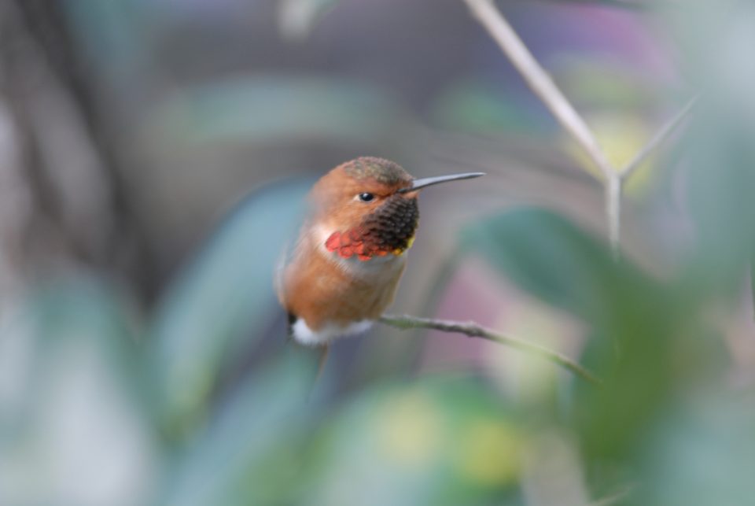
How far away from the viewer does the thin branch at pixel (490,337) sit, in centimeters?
Depth: 24.3 cm.
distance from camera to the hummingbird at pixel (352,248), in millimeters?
Roughly 242 mm.
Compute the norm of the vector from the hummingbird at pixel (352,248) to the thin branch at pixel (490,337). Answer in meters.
I'd say 0.031 m.
